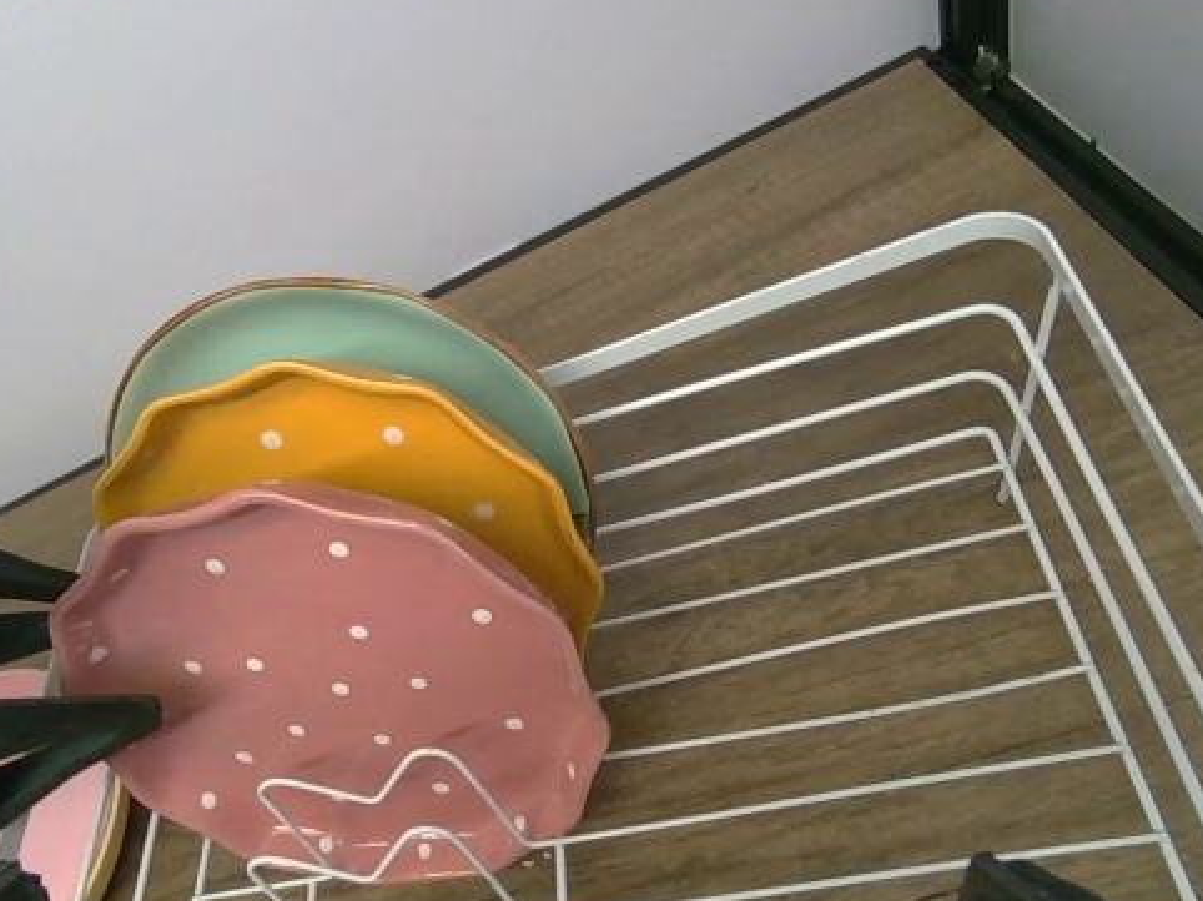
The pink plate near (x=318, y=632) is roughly 8 inches across.
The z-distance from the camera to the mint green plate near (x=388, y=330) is 13 inches.
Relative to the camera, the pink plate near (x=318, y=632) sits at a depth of 13 inches.
